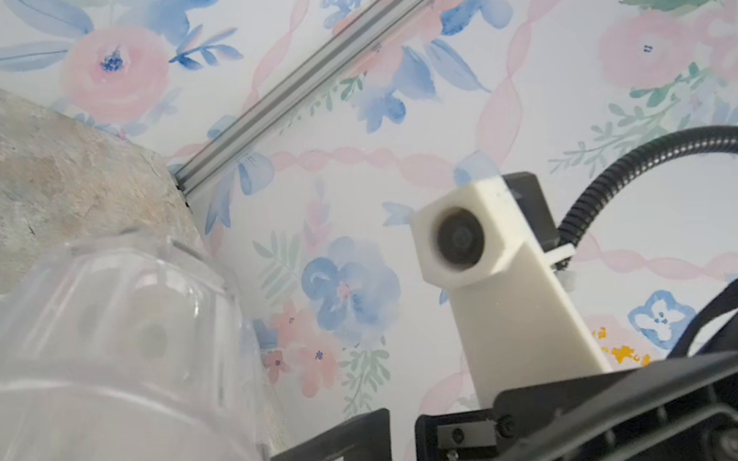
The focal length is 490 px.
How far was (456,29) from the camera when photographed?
744 mm

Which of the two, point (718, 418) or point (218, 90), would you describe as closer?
point (718, 418)

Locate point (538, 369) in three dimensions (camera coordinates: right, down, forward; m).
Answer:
(0.058, 0.047, 0.183)

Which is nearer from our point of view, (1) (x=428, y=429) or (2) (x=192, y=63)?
(1) (x=428, y=429)

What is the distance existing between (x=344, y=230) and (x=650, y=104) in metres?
0.387

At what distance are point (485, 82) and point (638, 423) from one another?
0.655 m

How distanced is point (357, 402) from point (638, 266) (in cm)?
38.7

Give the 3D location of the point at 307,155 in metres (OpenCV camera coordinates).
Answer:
(-0.100, -0.101, 0.770)

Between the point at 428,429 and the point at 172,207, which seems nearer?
the point at 428,429

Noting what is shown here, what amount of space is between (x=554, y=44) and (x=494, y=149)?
0.432 feet

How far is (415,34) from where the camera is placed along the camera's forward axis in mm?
755

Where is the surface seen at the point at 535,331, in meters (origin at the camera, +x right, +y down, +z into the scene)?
(0.056, 0.035, 0.184)

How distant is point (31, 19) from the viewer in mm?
432

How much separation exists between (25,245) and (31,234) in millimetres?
17

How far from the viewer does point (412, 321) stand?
70.7 cm

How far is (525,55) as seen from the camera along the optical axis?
721 millimetres

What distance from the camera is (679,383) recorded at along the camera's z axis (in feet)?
0.386

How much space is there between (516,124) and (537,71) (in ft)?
0.206

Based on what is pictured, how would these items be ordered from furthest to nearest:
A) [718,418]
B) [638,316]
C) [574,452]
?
[638,316], [718,418], [574,452]

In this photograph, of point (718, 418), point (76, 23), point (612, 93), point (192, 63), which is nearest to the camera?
point (718, 418)

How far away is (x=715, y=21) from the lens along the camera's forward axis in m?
0.679

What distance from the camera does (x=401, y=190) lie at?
73.4 centimetres

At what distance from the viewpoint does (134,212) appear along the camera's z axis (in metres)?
0.561
